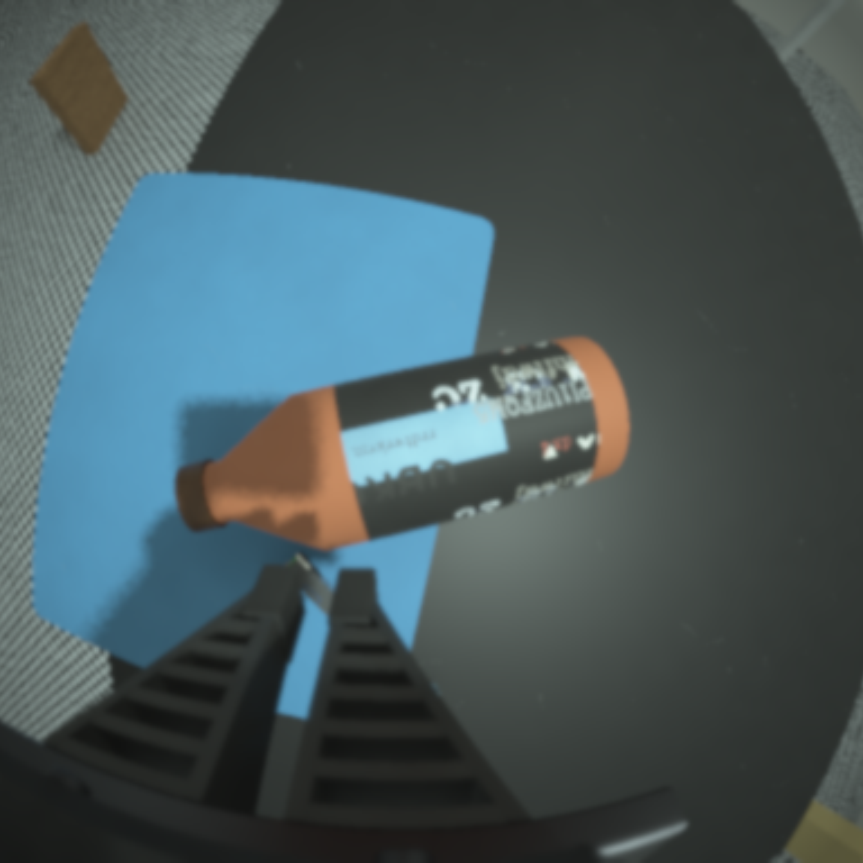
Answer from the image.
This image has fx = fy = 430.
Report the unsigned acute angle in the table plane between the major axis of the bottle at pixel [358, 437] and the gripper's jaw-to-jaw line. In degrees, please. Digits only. 13
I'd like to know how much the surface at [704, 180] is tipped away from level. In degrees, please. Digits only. 0
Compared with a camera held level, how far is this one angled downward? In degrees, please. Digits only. 81
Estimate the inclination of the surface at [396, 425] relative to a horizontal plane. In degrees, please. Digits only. 14
